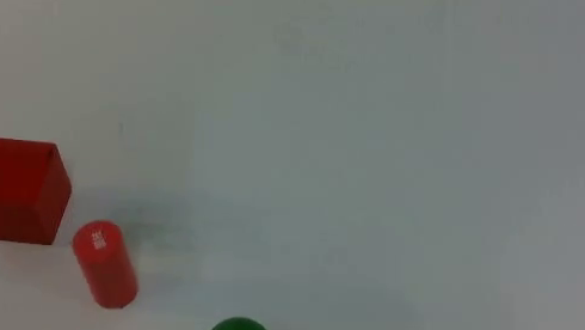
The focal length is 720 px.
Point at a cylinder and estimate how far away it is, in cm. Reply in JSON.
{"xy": [99, 249], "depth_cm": 41.8}
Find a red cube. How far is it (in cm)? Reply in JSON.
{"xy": [17, 188], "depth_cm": 45.5}
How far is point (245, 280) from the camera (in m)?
0.48
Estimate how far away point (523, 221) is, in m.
0.51
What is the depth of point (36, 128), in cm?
55.2
